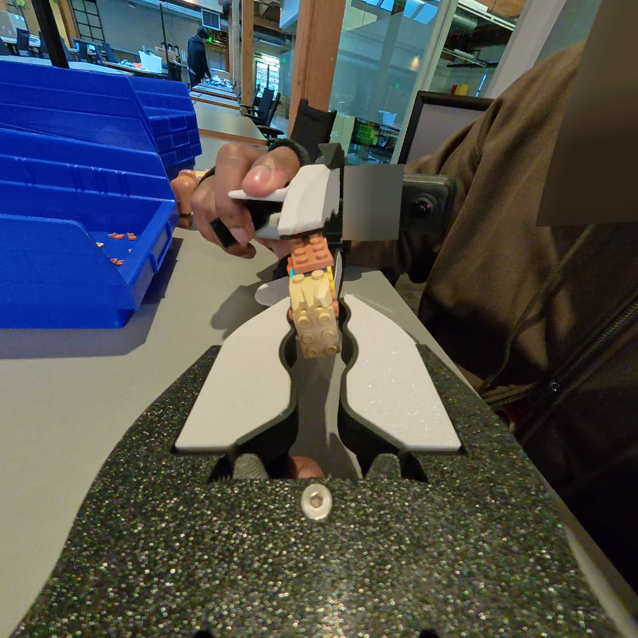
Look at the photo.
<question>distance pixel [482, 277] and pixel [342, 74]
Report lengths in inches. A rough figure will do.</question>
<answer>The distance is about 208 inches.</answer>
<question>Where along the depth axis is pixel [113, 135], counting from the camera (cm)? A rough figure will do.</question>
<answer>Roughly 47 centimetres from the viewpoint.</answer>
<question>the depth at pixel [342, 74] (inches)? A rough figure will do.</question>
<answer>161 inches, roughly.</answer>
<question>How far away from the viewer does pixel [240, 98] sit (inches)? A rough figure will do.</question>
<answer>Around 182 inches.</answer>
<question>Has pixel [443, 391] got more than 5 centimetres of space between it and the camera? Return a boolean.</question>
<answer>True</answer>
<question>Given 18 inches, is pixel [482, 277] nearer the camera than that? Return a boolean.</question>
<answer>True</answer>
